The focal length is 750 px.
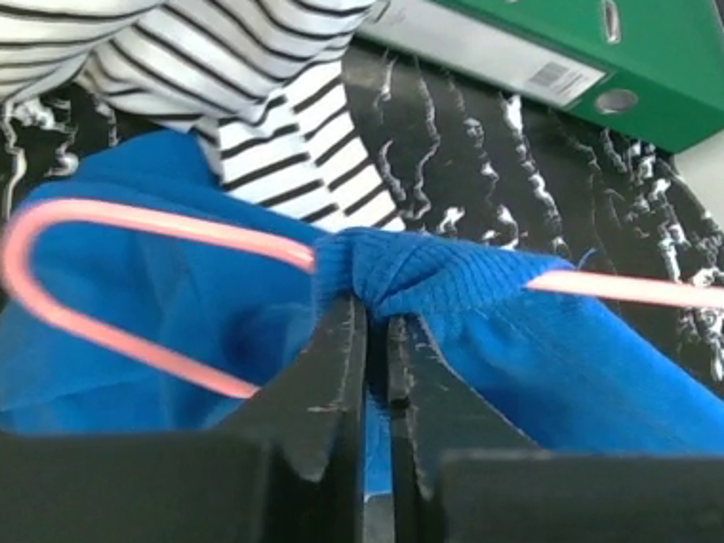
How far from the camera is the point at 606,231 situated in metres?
0.536

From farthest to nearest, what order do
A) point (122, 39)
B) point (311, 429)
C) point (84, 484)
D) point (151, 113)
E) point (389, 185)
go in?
1. point (389, 185)
2. point (151, 113)
3. point (122, 39)
4. point (311, 429)
5. point (84, 484)

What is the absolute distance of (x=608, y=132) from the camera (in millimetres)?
557

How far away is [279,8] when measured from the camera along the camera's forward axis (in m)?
0.303

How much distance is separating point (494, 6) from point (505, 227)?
0.481 ft

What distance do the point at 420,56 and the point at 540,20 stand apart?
0.084 m

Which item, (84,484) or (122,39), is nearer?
(84,484)

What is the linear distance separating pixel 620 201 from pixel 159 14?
0.364m

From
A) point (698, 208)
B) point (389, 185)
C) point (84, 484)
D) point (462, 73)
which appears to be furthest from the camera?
point (698, 208)

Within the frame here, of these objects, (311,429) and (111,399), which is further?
(111,399)

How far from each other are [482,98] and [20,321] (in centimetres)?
33.1

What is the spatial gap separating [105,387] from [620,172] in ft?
1.296

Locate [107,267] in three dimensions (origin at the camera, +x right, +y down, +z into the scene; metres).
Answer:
(-0.122, -0.002, 0.363)

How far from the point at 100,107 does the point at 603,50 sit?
0.319 metres

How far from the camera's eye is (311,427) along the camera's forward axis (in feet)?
0.281

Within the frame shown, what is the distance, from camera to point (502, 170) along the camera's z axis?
0.515 m

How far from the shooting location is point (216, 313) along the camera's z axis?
373mm

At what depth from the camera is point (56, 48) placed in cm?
29.5

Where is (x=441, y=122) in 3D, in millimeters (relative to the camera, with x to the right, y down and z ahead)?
(55, -103, 505)

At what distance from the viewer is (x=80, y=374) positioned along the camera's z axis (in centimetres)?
34.7

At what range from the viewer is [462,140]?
508 millimetres

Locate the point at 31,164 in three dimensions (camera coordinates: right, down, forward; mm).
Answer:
(-179, -58, 406)

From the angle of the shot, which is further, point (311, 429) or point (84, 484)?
point (311, 429)
